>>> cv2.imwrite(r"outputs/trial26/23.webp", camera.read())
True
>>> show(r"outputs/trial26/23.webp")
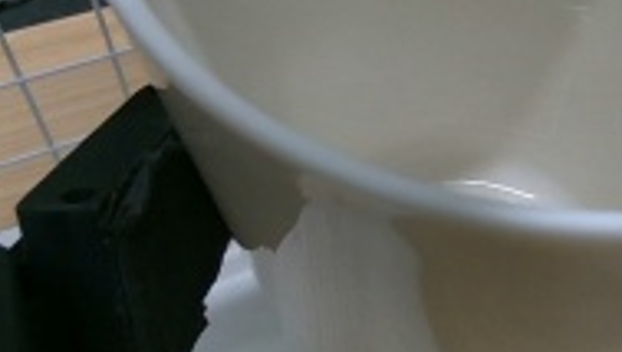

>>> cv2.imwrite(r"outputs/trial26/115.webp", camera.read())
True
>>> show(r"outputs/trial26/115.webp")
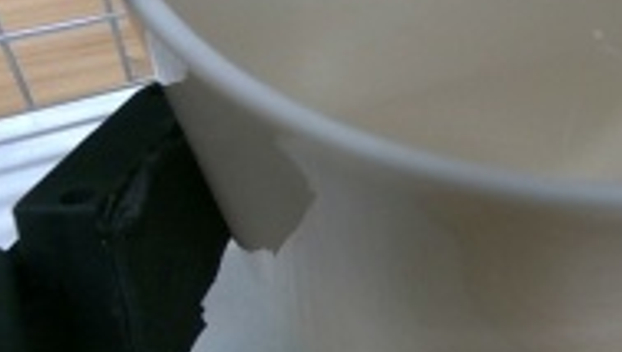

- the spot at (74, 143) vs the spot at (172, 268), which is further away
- The spot at (74, 143) lies farther out.
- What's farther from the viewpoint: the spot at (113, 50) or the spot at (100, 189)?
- The spot at (113, 50), it's more distant.
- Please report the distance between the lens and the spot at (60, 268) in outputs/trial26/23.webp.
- The spot at (60, 268) in outputs/trial26/23.webp sits about 77 millimetres away.
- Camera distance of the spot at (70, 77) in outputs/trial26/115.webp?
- Roughly 222 millimetres.
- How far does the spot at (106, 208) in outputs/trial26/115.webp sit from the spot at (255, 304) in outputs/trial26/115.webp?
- approx 83 millimetres
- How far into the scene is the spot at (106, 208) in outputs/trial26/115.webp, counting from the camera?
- Somewhere near 73 millimetres.
